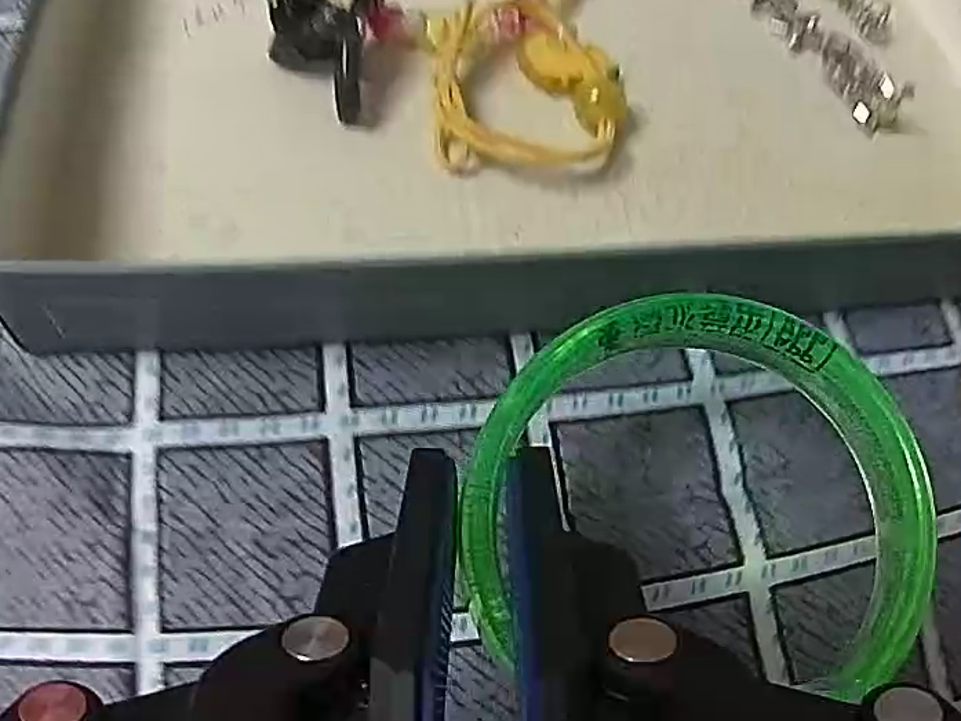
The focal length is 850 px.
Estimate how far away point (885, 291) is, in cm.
18.9
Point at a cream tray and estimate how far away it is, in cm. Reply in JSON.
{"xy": [171, 186], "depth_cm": 18.7}
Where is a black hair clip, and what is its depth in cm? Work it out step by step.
Location: (317, 36)
Opposite edges: (270, 21), (363, 42)
Span in pixels = sqrt((363 - 270)^2 + (42 - 21)^2) = 95 px
Actual span ≈ 2.3 cm
Depth = focal length * actual span / span in pixels = 850 * 2.3 / 95 = 20.6 cm
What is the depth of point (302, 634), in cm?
8.0
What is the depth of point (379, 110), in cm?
20.7
